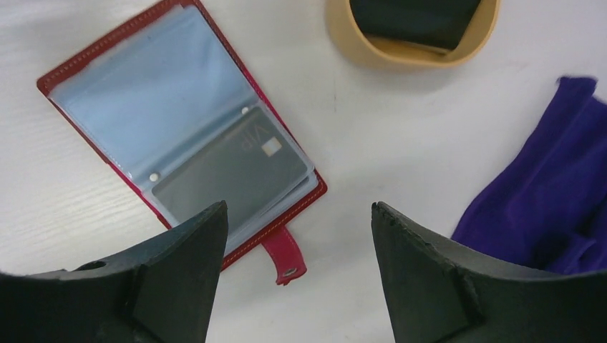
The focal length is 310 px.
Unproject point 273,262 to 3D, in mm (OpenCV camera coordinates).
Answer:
(-20, 64, 220)

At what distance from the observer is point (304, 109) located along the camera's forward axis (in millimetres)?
213

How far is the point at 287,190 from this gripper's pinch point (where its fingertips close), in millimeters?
58

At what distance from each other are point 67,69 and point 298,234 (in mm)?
175

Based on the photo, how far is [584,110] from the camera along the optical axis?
26.3 centimetres

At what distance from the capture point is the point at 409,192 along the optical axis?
24.4 cm

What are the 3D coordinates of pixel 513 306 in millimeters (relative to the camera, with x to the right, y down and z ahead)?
(35, 22, 50)

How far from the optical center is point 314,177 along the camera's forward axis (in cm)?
21.3

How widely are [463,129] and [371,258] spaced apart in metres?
0.127

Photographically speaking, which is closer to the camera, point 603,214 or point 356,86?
point 356,86

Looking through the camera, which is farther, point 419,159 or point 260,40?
point 419,159

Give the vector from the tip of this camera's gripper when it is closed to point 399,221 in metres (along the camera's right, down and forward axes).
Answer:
(0.037, 0.001, -0.038)

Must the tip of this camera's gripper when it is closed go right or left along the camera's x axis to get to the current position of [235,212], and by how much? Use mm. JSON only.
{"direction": "left", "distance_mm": 42}

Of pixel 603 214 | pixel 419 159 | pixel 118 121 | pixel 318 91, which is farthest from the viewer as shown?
pixel 603 214

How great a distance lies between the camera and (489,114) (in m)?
0.249

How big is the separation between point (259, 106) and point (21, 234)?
6.45 inches

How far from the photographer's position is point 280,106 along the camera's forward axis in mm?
209

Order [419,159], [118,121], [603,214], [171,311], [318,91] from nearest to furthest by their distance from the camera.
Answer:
[171,311] < [118,121] < [318,91] < [419,159] < [603,214]

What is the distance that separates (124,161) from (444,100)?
228 mm

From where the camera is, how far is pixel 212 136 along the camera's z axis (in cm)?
19.1

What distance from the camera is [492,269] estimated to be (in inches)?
2.74

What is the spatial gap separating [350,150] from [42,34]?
0.198 metres

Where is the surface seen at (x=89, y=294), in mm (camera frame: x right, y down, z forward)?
(-36, 21, 53)

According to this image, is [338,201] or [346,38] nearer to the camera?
[346,38]

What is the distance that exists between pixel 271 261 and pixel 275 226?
0.098ft

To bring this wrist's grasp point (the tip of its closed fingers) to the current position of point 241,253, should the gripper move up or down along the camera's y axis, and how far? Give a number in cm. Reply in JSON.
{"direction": "down", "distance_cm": 4.0}

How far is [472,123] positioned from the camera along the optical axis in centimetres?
24.7
